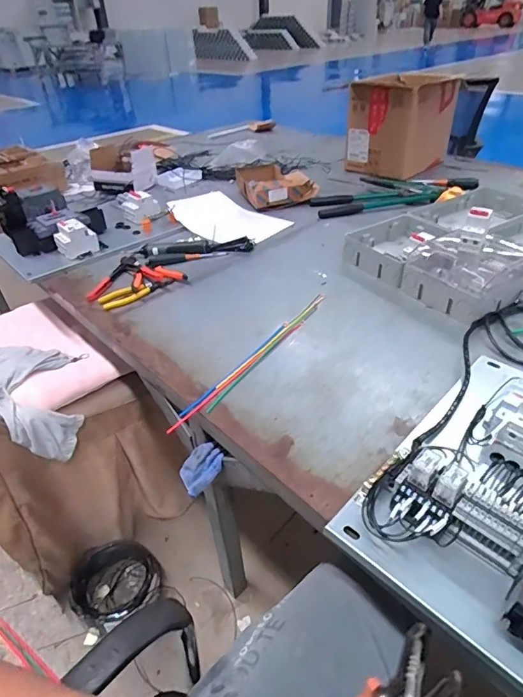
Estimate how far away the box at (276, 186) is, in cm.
138.2
